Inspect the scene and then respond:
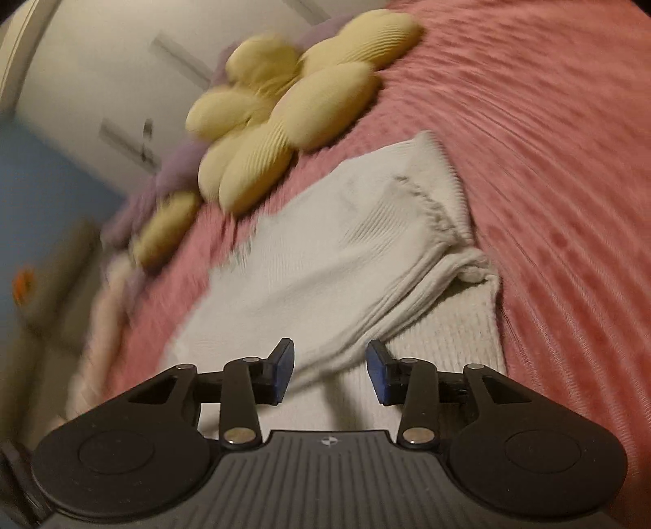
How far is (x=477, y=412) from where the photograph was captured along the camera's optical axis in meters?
0.06

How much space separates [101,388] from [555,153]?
41.17 inches

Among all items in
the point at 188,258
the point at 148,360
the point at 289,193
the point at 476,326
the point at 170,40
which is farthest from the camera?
the point at 170,40

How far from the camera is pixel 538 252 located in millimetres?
120

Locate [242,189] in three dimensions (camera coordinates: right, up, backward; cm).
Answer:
(-12.8, 12.6, -42.3)

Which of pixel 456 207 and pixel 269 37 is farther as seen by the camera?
pixel 269 37

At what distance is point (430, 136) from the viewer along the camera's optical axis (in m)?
0.20

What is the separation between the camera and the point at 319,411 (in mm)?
165

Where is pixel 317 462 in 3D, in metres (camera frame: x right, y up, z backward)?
(-0.002, -0.035, -0.050)

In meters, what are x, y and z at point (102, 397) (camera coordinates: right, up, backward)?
(-0.665, -0.360, -0.653)

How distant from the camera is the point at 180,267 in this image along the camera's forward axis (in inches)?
25.47

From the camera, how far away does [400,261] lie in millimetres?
164

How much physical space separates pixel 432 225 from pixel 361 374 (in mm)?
88

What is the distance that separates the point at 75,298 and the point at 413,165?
71.14 inches

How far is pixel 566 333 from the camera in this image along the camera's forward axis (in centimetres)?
9.4

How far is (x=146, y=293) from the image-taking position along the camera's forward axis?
0.83 metres

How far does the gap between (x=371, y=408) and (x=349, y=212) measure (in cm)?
15.5

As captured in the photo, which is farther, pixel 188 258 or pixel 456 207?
pixel 188 258

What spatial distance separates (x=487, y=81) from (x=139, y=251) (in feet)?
2.97

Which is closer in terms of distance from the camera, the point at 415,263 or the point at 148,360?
the point at 415,263

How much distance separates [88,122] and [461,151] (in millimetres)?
2703

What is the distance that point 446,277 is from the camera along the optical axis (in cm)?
13.8

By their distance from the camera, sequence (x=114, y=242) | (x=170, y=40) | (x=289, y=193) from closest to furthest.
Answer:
(x=289, y=193)
(x=114, y=242)
(x=170, y=40)
